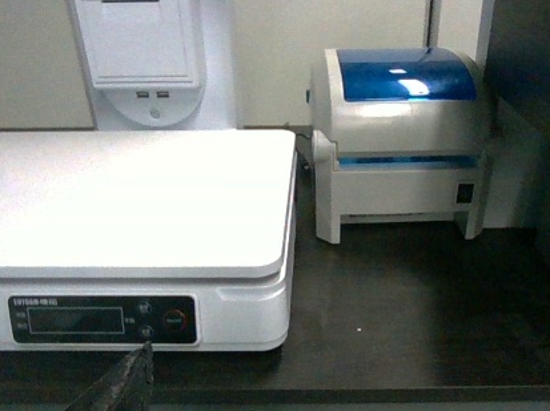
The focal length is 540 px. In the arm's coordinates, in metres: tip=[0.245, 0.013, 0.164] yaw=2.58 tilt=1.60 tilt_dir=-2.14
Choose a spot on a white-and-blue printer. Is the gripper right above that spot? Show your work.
White-and-blue printer: at (400, 137)
Going straight down, the gripper lands: below the picture
Error right in the picture ≈ 0.064 m
Error up in the picture ≈ 0.402 m
Picture right, in the arm's axes = (cos(yaw), sin(yaw)) = (cos(2.58), sin(2.58)) = (-0.846, 0.533)
Picture up, in the arm's axes = (-sin(yaw), cos(yaw)) = (-0.533, -0.846)
Move = error right × picture right + error up × picture up = 0.064 × (-0.846, 0.533) + 0.402 × (-0.533, -0.846) = (-0.268, -0.306) m
Goal = tip + move = (0.245, 0.013) + (-0.268, -0.306) = (-0.023, -0.293) m
Distance to move = √((-0.268)² + (-0.306)²) = 0.407 m
Lined up (within 0.02 m)? 0.407 ≥ 0.02, so no
